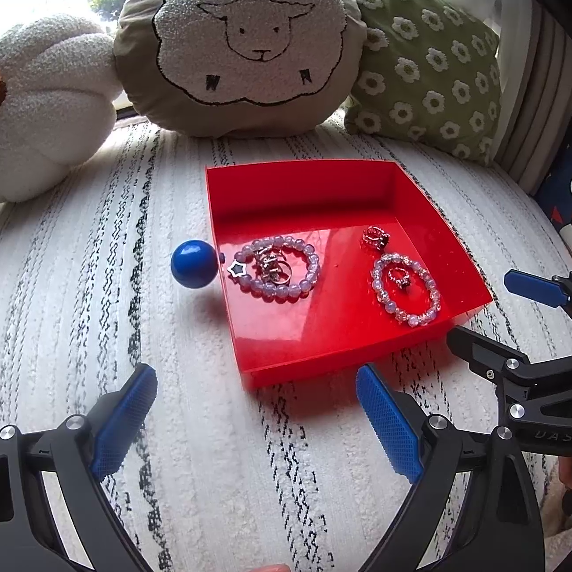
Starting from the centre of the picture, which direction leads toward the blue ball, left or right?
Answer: left
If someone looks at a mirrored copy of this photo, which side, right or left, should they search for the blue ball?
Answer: right
